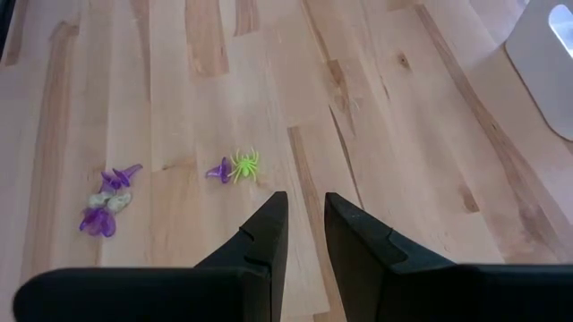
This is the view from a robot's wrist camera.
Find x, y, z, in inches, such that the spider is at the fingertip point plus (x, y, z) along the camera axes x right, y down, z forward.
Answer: (-1.8, -0.6, 5.9)
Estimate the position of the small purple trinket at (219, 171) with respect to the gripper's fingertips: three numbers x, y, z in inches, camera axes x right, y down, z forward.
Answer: (-2.7, -0.3, 5.9)
